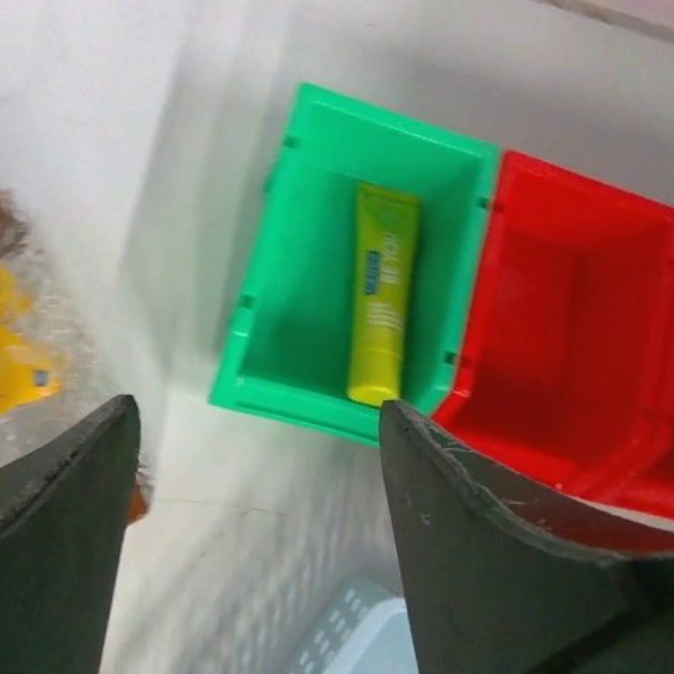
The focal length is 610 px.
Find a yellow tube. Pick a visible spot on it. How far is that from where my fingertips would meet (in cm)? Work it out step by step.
Where the fingertips would meet: at (257, 415), depth: about 14.9 cm
Yellow tube: at (389, 209), depth: about 39.5 cm
Ahead = object depth - fingertip depth = 39.5 - 14.9 = 24.6 cm
Right of the fingertips: about 8.4 cm
Down from the fingertips: about -10.3 cm
Total distance = sqrt(ahead^2 + right^2 + down^2) = sqrt(24.6^2 + 8.4^2 + (-10.3)^2) = 28.0 cm
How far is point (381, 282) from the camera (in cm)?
36.1
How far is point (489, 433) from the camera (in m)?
0.401
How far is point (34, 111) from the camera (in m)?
0.380
